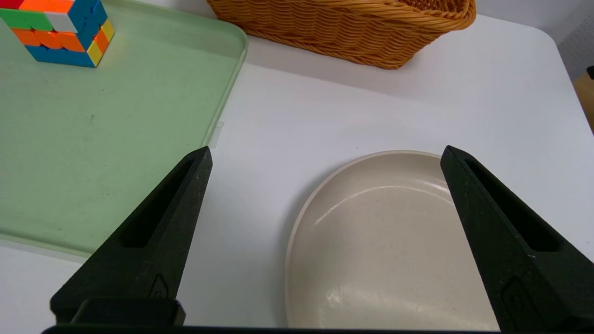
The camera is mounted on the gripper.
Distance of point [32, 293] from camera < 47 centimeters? yep
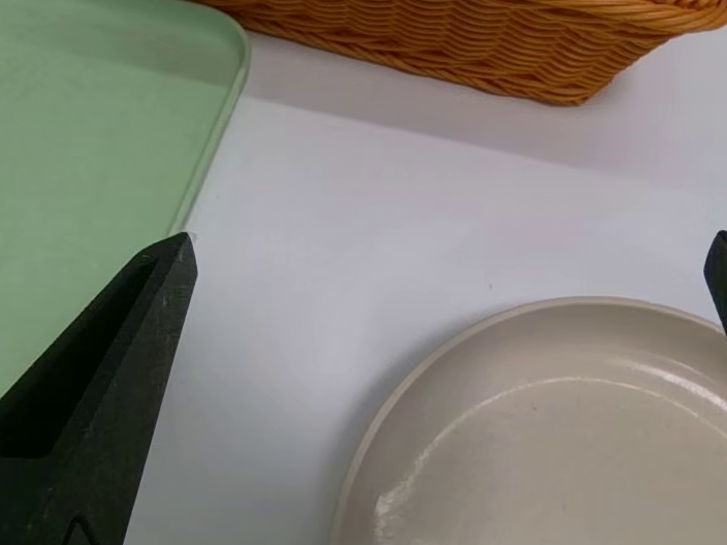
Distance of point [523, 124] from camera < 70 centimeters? yep
